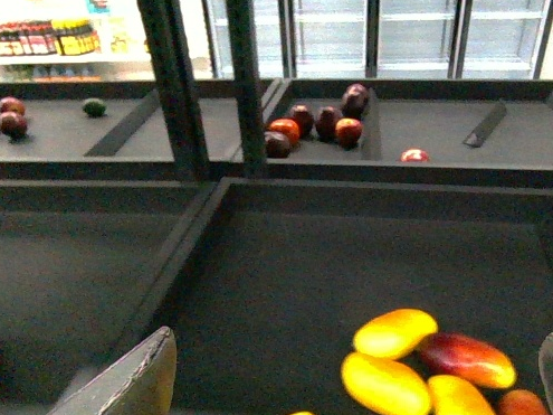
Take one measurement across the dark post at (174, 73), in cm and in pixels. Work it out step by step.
True size ≈ 6.7 cm
Edge pixels: (156, 78), (192, 70)
Apparent size = √((192 − 156)² + (78 − 70)²) = 37 px
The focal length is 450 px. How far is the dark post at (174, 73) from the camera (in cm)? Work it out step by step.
Distance = focal length × true size / apparent size = 450 × 6.7 / 37 = 81.5 cm
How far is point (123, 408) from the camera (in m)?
0.077
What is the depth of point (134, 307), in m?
0.635
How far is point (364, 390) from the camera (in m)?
0.542
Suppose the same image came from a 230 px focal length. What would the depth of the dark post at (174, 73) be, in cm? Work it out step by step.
Distance = focal length × true size / apparent size = 230 × 6.7 / 37 = 41.6 cm
